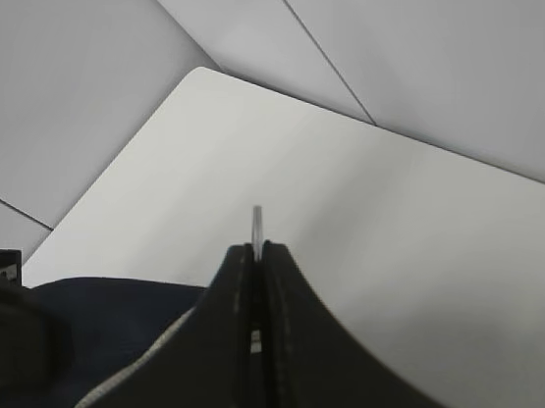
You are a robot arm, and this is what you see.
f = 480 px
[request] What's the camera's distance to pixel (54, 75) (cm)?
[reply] About 67.7 cm.
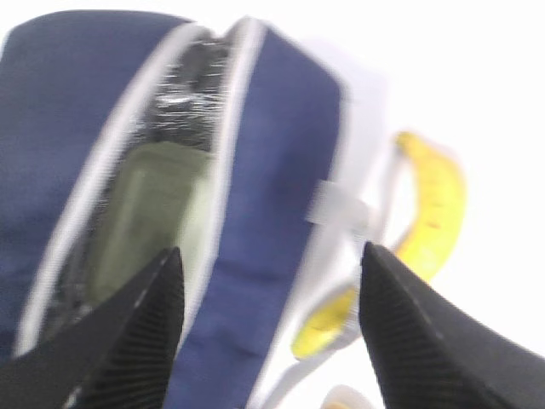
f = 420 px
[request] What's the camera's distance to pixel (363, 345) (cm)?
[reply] About 29.7 cm.
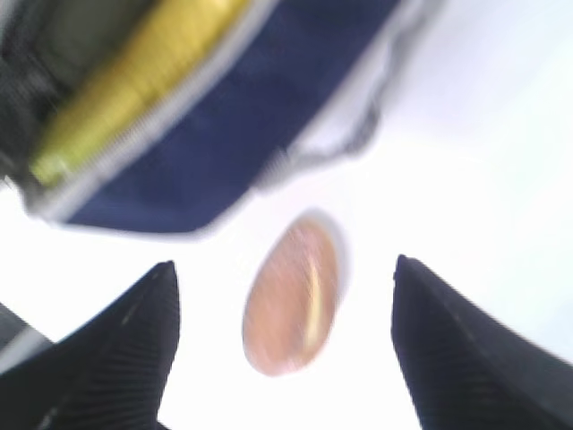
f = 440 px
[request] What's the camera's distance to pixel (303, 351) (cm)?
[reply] About 34.2 cm.
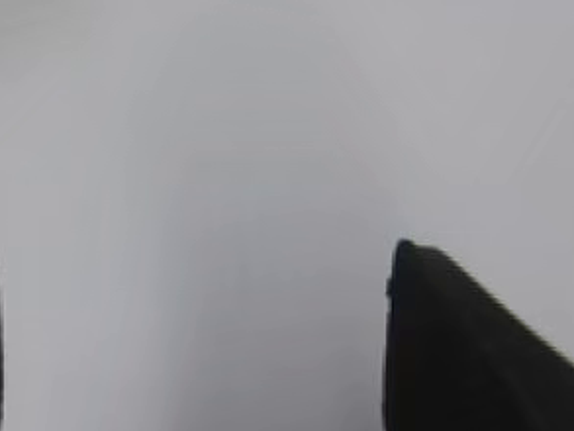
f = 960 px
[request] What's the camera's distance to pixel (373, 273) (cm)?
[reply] About 38.5 cm.
